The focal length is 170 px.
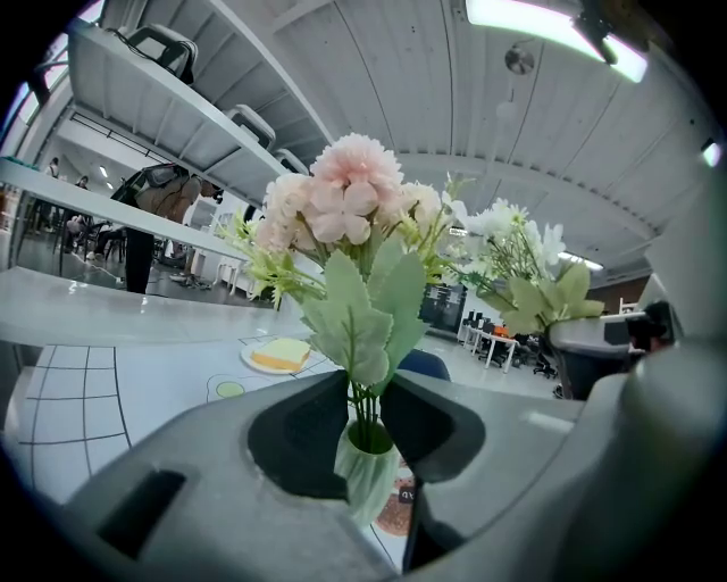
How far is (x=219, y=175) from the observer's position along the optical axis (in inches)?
29.15

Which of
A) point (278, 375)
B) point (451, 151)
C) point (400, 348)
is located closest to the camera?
point (400, 348)

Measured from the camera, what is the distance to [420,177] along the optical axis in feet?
7.54

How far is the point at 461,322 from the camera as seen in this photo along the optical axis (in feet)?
16.84

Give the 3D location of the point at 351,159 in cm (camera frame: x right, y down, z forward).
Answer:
(-0.8, -8.1, 9.4)

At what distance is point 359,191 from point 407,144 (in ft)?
8.24

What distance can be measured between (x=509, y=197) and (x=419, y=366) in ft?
9.94

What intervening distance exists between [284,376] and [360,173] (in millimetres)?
369

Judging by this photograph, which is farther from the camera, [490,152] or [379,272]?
[490,152]

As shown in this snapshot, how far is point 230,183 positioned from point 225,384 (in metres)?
1.22

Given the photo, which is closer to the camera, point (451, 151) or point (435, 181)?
point (451, 151)

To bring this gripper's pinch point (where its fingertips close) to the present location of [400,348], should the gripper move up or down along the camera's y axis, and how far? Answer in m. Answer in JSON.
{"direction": "up", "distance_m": 0.019}

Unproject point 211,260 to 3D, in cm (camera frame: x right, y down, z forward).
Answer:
(-389.8, -66.8, 352.3)

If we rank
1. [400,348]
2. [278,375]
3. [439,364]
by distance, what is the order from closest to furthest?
[400,348] → [278,375] → [439,364]

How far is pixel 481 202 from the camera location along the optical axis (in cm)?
244.5

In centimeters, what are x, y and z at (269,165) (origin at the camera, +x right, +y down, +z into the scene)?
(-42.4, -55.0, 62.0)

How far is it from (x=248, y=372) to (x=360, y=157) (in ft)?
1.27

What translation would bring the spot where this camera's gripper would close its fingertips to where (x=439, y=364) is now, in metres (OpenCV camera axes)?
(0.266, 0.229, 0.454)

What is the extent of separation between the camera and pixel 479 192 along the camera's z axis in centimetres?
201.2

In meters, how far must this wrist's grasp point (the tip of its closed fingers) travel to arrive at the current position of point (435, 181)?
2.95

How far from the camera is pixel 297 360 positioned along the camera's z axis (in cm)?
34.4

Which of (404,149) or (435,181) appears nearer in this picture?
(404,149)

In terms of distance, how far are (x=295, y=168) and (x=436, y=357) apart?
130.2 cm

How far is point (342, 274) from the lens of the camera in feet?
0.28

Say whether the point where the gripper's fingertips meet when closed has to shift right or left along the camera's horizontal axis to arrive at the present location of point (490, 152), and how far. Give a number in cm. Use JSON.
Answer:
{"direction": "right", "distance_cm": 137.2}

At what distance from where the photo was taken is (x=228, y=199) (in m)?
4.23

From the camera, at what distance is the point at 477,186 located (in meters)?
2.02
